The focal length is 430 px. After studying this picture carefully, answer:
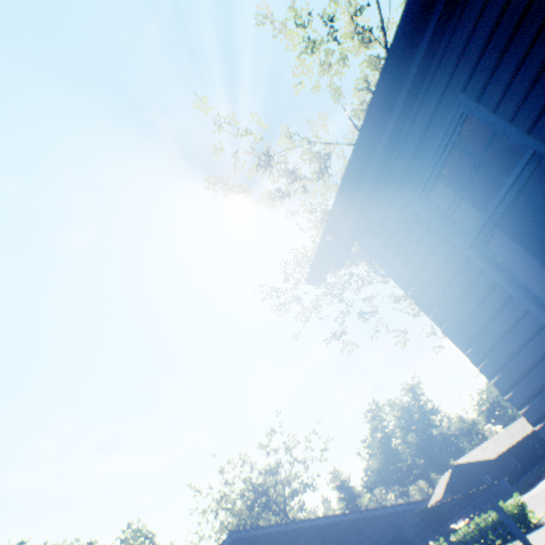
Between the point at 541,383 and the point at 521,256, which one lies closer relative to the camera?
the point at 541,383

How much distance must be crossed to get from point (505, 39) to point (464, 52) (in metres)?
0.34

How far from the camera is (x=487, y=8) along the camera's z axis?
3273 millimetres

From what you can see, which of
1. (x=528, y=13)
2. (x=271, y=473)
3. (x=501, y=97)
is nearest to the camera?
(x=528, y=13)

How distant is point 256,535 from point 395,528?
5.33 metres

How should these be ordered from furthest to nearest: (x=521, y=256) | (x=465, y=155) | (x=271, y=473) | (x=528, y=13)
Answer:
(x=271, y=473), (x=521, y=256), (x=465, y=155), (x=528, y=13)

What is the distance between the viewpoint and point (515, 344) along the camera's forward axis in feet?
11.5

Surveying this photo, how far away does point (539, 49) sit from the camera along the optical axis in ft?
9.89

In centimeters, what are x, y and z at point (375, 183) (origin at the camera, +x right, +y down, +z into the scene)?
(106, -89, 442)

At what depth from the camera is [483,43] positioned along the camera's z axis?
3337 mm

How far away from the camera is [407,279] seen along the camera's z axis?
440 cm

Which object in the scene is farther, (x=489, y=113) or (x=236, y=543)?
(x=236, y=543)

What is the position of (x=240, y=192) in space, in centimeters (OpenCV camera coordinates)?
(-138, -347, 1961)

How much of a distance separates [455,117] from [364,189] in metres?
1.10

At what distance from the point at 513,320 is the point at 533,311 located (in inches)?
8.0

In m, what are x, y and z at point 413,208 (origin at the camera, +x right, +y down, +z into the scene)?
(1.38, -0.60, 4.15)

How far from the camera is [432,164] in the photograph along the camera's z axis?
154 inches

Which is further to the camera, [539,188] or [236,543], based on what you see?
[236,543]

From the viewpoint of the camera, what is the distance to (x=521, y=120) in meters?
3.18

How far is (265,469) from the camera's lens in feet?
166

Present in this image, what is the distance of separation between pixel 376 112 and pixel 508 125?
1067 mm

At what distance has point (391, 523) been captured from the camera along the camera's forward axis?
568 inches

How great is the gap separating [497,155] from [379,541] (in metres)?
14.0
